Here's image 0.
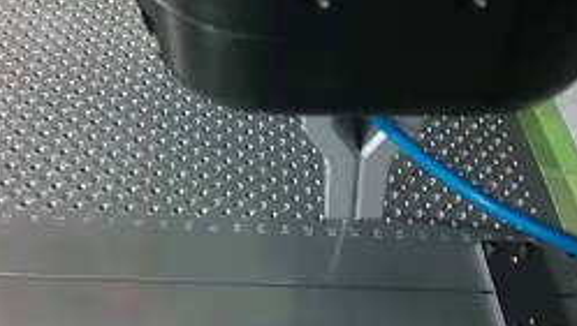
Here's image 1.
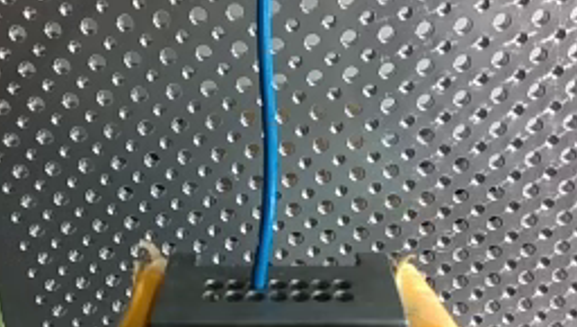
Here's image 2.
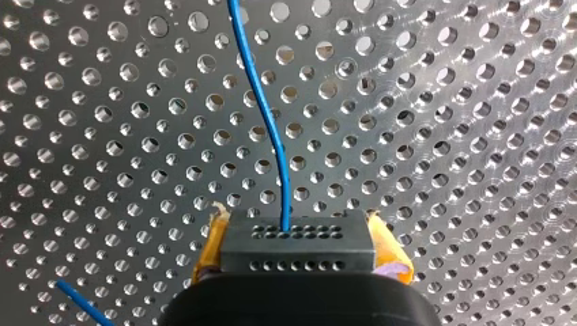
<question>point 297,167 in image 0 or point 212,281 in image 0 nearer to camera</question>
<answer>Point 212,281 in image 0.</answer>
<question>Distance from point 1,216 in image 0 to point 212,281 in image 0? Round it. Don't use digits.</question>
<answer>Seventeen centimetres.</answer>
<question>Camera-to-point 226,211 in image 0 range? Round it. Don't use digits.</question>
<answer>Fifty-nine centimetres.</answer>
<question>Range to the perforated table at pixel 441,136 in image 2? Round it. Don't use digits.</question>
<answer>Twenty-three centimetres.</answer>
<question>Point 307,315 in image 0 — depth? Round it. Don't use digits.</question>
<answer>Fifty-three centimetres.</answer>
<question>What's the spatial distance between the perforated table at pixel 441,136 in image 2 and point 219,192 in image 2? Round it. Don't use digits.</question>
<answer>Thirteen centimetres.</answer>
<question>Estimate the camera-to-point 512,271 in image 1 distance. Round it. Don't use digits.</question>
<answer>Forty-three centimetres.</answer>
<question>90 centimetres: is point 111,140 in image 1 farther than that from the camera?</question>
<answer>Nope.</answer>
